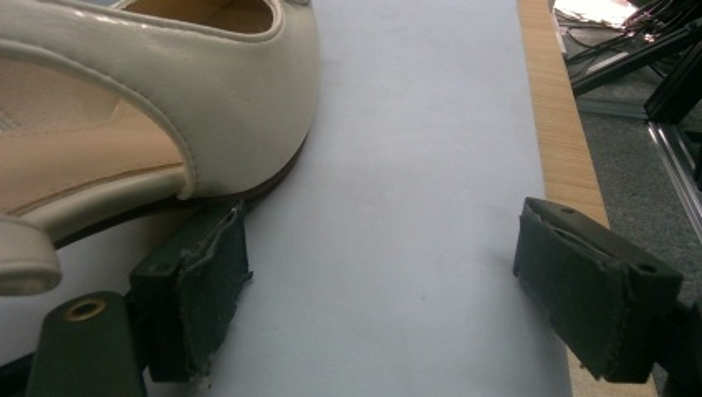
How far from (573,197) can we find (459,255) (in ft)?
0.227

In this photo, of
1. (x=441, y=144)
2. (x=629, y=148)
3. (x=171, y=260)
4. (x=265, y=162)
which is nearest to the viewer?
(x=171, y=260)

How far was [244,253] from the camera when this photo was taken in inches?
3.50

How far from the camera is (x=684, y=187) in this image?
3.044ft

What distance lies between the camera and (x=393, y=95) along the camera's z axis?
15.5 centimetres

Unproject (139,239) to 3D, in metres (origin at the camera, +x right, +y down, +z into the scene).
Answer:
(-0.058, 0.011, 0.099)

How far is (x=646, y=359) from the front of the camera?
64 millimetres

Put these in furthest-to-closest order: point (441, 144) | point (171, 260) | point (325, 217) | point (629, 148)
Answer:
point (629, 148) > point (441, 144) > point (325, 217) > point (171, 260)

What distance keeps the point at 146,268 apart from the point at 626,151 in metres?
1.250

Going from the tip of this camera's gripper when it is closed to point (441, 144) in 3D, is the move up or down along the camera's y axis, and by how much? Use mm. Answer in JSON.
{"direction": "up", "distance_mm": 27}

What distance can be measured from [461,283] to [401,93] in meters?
0.088

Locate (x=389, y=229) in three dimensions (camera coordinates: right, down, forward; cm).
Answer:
(1.3, 1.0, 11.4)

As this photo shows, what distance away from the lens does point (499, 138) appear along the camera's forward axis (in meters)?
0.140

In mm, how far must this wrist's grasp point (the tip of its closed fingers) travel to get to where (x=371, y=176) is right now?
21

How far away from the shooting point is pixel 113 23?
64mm

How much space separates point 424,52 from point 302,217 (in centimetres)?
11.1

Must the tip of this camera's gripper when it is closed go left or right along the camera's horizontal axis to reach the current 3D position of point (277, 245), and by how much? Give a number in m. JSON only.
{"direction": "left", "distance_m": 0.031}

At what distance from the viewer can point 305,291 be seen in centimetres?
10.2

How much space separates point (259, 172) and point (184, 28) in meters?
0.036

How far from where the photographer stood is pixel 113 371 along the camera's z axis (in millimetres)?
45

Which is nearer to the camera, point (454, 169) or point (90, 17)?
point (90, 17)

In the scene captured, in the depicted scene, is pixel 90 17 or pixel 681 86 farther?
pixel 681 86

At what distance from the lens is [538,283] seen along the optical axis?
8.2 centimetres

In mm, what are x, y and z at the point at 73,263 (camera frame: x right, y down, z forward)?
(-79, 19, 102)

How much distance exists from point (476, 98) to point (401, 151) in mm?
48

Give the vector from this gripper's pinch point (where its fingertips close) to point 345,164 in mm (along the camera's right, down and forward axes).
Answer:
(-11, -19, 18)
